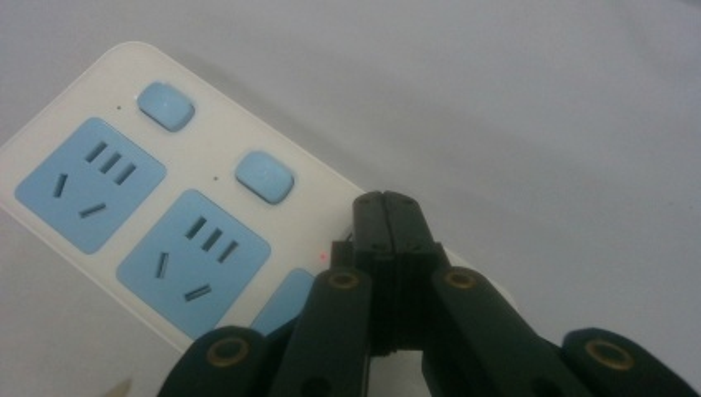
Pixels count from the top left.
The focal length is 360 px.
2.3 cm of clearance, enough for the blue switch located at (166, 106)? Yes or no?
Yes

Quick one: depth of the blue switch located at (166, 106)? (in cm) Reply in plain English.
The distance between the camera and the blue switch located at (166, 106) comes out to 11.7 cm.

